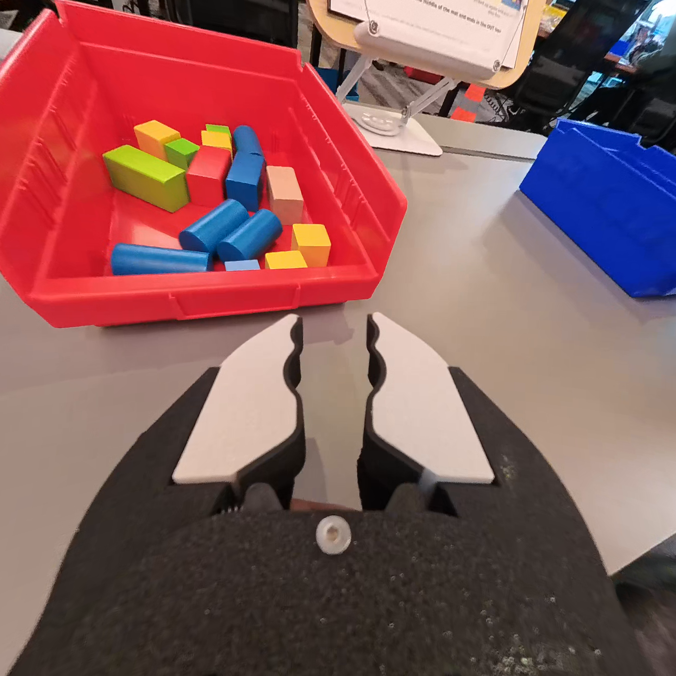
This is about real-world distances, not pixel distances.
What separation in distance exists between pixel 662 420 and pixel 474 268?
224 millimetres

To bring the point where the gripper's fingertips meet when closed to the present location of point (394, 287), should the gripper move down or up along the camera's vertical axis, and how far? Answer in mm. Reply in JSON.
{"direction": "up", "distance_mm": 42}

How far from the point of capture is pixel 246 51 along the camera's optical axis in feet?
0.968

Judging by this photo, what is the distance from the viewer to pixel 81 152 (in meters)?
0.219

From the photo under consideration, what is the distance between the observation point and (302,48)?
10.775ft

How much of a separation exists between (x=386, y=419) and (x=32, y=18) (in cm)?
323.6

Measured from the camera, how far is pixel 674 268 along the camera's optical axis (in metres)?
0.336

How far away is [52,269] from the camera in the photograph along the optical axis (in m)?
0.161

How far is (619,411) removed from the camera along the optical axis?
10.20 inches

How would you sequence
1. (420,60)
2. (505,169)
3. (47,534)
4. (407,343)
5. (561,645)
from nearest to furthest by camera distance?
(561,645)
(407,343)
(47,534)
(420,60)
(505,169)

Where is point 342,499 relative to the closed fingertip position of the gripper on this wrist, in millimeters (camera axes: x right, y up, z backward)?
(4, -106, -27)

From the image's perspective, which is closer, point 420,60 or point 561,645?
point 561,645

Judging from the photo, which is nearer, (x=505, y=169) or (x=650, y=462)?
(x=650, y=462)

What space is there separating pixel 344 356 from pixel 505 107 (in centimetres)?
441.7

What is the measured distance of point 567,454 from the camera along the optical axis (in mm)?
221

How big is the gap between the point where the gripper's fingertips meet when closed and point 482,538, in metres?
0.108

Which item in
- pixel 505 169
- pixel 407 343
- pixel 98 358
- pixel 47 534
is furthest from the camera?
pixel 505 169

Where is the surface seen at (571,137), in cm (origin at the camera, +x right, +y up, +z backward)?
(34.2, 29.3, -41.5)

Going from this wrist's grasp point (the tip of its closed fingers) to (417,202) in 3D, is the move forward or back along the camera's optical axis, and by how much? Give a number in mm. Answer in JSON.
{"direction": "forward", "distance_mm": 257}

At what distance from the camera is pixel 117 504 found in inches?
2.24

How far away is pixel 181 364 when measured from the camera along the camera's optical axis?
0.196 metres

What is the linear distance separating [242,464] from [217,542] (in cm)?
1.7

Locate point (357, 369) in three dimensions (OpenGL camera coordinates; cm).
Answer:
(1.5, -2.5, -22.3)

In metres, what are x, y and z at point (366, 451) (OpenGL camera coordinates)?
(0.008, -0.030, -0.075)

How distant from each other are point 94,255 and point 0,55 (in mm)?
328

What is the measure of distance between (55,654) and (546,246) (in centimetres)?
53.3

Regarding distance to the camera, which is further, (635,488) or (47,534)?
(635,488)
